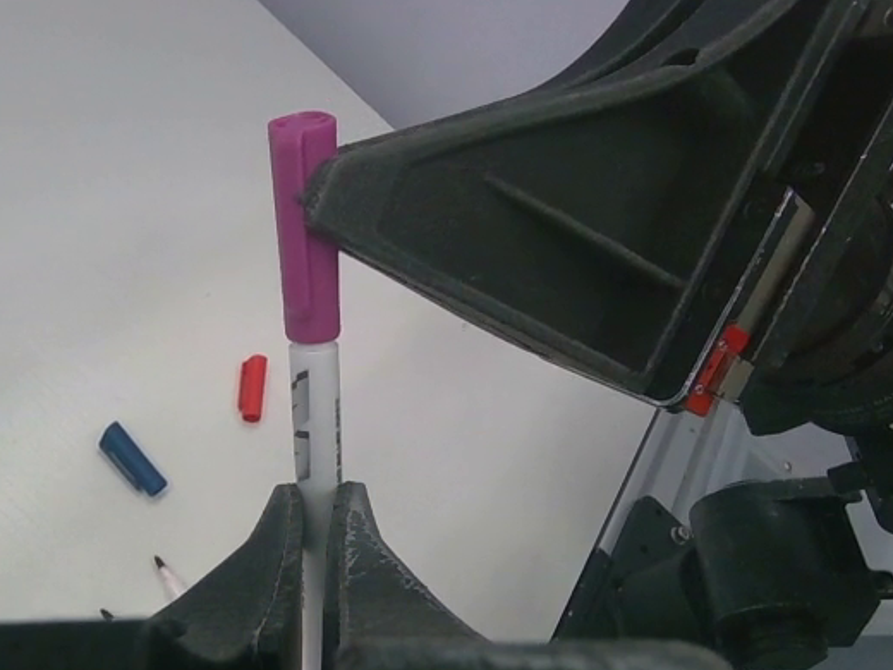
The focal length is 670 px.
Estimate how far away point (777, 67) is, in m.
0.133
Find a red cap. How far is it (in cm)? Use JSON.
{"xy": [251, 389], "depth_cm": 38.7}
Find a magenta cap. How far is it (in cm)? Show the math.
Location: (297, 225)
Edges: (301, 112), (306, 342)
Size in the image = sqrt((306 - 301)^2 + (342 - 112)^2) = 230 px
True size ≈ 4.2 cm
Distance = focal length * true size / size in the image = 670 * 4.2 / 230 = 12.2 cm
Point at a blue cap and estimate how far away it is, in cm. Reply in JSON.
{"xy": [133, 457], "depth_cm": 33.3}
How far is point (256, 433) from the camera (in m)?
0.384
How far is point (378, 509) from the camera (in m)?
0.394
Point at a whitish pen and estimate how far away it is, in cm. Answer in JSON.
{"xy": [320, 414], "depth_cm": 13.4}
